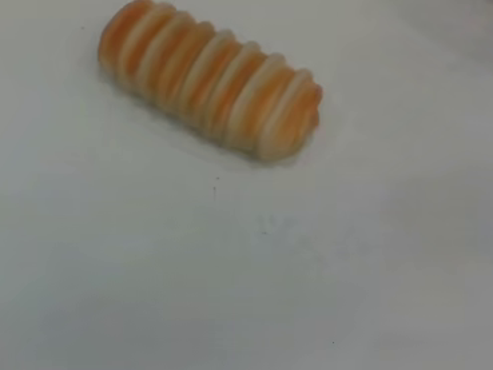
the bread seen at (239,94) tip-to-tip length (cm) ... 14.5
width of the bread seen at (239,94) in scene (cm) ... 5.9
